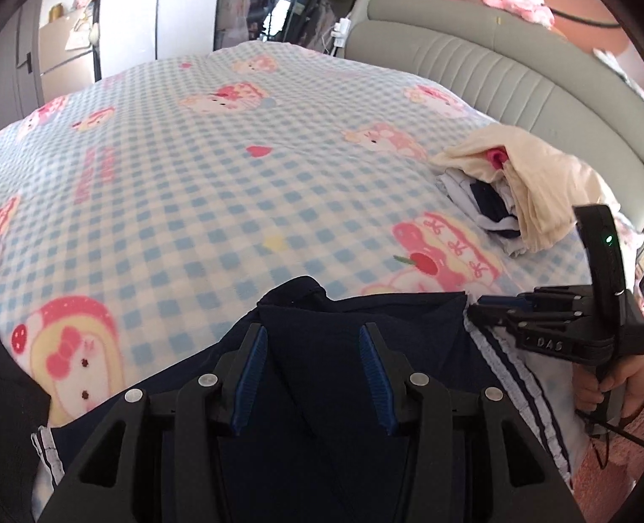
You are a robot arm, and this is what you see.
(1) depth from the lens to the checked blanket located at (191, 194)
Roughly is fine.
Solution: 243 mm
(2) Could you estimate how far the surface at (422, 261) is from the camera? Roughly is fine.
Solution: 238 mm
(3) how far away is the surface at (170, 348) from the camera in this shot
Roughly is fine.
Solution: 142 mm
